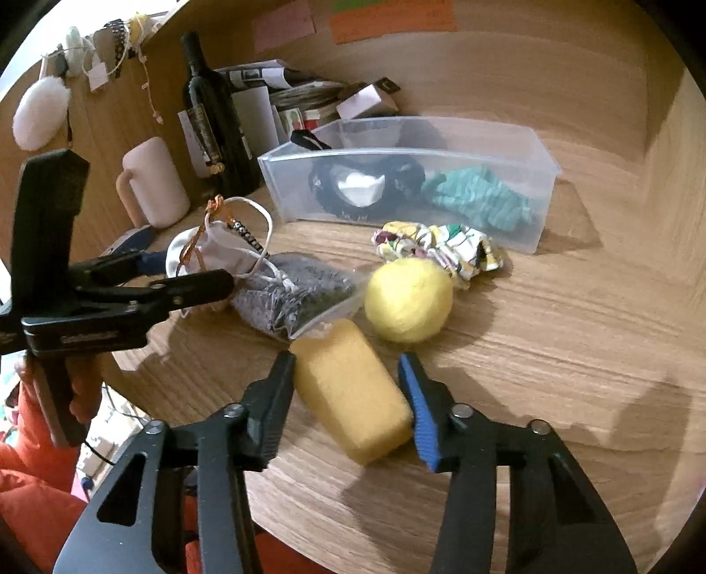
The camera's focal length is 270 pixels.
Q1. If you walked around to the far side and faced the camera, would the yellow ball be on your left or right relative to the pale pink mug?
A1. left

Q2. If the pale pink mug and the yellow sponge exchange spots in this image, where does the yellow sponge sit relative to the pale pink mug, right or left?
A2. left

Q3. Trimming the picture strip by strip from its bottom, does the yellow sponge survive longer than the yellow ball?
A3. no

